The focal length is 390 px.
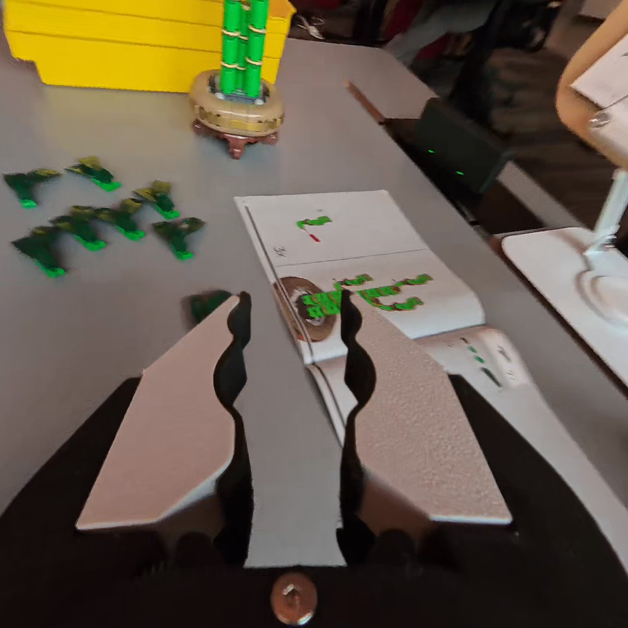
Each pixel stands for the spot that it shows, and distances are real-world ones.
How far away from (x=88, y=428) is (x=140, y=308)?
212 mm

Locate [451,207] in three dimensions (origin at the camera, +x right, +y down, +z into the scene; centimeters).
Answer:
(15.8, -12.4, 46.3)

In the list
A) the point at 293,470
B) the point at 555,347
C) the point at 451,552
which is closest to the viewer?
the point at 451,552

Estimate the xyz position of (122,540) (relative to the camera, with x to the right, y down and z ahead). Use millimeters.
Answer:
(-30, 36, 58)

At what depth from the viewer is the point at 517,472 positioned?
71mm

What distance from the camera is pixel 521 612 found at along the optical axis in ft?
0.159

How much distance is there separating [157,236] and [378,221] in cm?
22.0

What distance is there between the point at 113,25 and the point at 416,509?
52.3 centimetres

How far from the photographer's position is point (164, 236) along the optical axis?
31.6 cm

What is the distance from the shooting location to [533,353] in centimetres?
34.2

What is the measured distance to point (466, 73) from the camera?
224.1 cm

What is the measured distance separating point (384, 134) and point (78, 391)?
1.608 feet

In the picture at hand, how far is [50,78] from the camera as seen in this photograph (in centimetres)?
42.1

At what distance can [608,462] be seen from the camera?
0.947ft

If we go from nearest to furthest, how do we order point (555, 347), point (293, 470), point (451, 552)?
point (451, 552), point (293, 470), point (555, 347)

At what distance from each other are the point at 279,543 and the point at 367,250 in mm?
263

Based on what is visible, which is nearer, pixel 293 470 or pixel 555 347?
pixel 293 470

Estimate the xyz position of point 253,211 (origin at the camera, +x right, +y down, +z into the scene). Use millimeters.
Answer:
(-60, -98, 372)

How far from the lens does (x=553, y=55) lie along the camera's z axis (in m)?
4.244

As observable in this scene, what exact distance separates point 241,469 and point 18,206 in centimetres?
34.2

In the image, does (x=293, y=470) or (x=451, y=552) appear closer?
(x=451, y=552)

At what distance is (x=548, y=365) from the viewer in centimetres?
33.7
